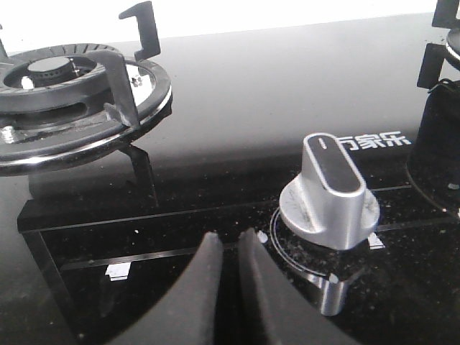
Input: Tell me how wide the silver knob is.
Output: 39 mm
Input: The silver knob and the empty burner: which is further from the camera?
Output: the empty burner
